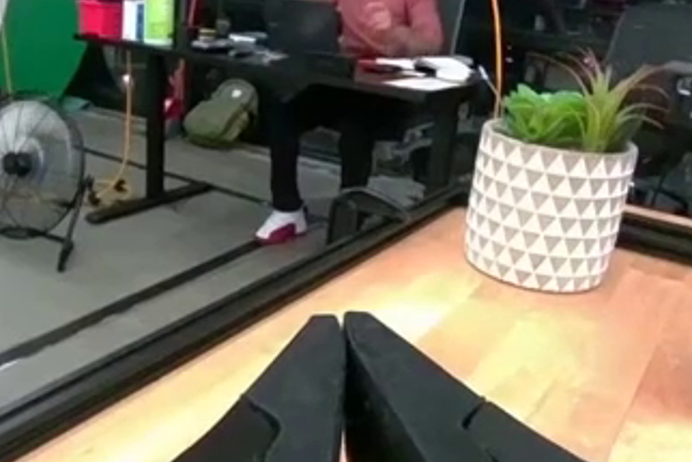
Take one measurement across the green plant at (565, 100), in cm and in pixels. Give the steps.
Physical size ≈ 11.3 cm
Edges: (511, 95), (648, 109)
Size in pixels = √((648 − 511)² + (109 − 95)²) = 138 px
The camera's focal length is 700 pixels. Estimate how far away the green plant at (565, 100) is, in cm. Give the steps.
Depth = focal length × physical size / size in pixels = 700 × 11.3 / 138 = 57.3 cm
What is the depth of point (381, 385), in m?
0.079
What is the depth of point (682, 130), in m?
1.240
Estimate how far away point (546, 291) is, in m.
0.605
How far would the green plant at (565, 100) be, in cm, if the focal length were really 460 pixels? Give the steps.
Depth = focal length × physical size / size in pixels = 460 × 11.3 / 138 = 37.7 cm
